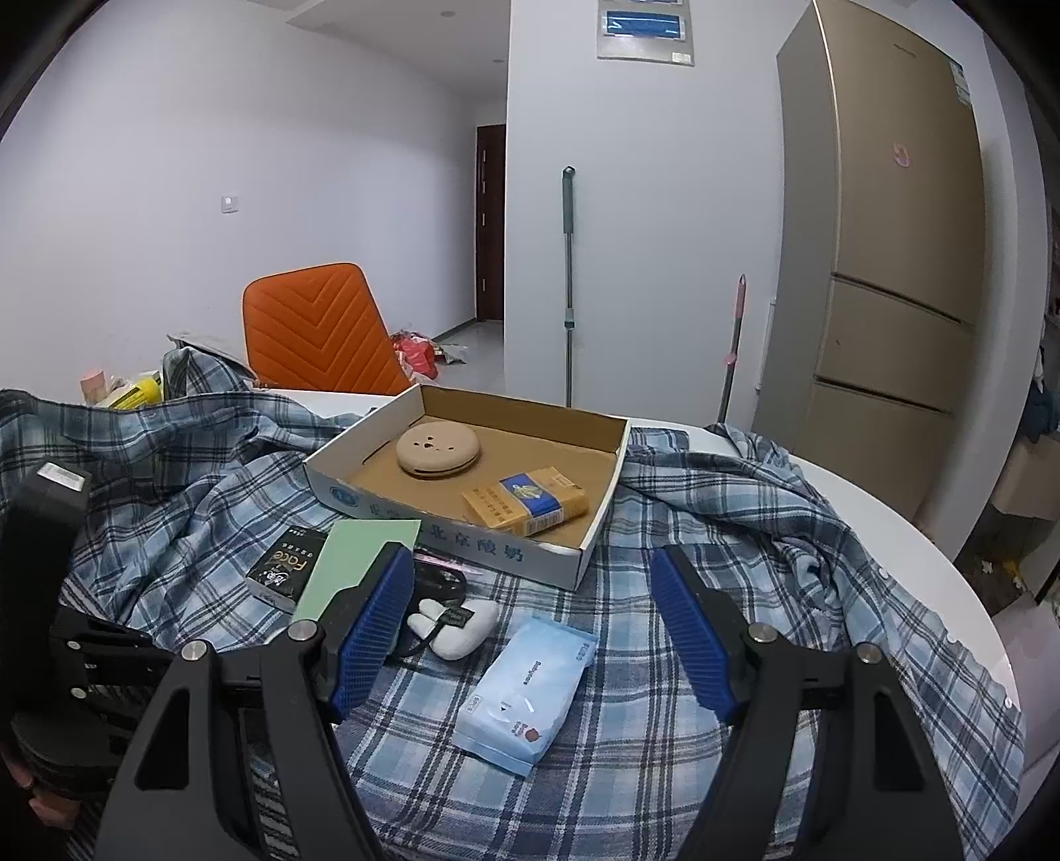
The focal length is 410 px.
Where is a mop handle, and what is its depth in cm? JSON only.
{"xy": [568, 285], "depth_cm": 132.0}
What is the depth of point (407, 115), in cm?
225.5
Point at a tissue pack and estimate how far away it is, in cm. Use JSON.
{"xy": [530, 689], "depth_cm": 16.4}
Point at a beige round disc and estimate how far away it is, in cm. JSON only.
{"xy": [438, 451], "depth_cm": 37.3}
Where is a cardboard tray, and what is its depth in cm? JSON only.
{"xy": [451, 524], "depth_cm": 26.1}
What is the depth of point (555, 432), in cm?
41.5
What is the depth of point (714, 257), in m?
1.138
